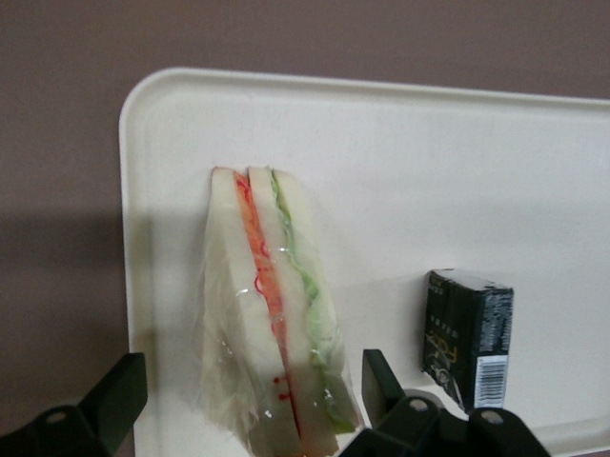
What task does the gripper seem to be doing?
Grasping a sandwich
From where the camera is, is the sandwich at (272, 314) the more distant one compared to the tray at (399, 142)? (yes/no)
No
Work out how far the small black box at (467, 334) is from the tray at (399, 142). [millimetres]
Roughly 128 mm
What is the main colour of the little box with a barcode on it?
Black
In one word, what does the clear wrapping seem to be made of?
Plastic
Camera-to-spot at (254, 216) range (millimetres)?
Roughly 197 mm
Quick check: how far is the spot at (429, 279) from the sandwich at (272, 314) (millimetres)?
Roughly 141 mm
